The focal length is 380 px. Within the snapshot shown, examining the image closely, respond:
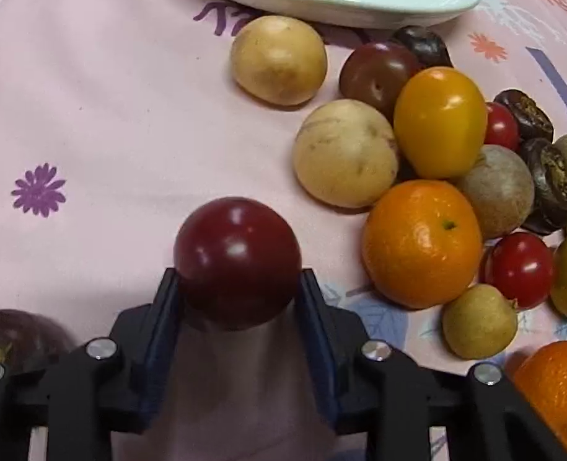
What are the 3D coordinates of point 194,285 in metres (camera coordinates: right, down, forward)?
(-0.025, 0.016, 0.106)

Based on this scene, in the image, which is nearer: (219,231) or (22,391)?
(22,391)

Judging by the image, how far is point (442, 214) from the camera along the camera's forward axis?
0.384 ft

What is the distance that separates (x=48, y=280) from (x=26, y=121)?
0.273 feet

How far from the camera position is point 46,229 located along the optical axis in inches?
5.02

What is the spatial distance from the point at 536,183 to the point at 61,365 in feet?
0.618

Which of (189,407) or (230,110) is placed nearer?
(189,407)

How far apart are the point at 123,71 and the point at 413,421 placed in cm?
18.8

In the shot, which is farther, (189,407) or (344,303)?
(344,303)

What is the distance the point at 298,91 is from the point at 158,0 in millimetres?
120

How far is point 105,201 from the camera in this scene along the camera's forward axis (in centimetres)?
13.8

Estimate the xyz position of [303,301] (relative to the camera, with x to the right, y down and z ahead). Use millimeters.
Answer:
(6, 21, 111)

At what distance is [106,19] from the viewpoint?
0.183m

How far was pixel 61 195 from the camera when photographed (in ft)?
0.443

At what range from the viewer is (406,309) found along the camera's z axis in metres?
0.136

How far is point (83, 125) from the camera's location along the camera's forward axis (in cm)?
15.1

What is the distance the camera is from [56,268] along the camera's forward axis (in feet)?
0.402

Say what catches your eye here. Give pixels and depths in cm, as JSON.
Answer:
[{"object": "dark purple fruit", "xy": [7, 341], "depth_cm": 9.2}, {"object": "dark red plum", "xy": [235, 261], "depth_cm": 10.3}]
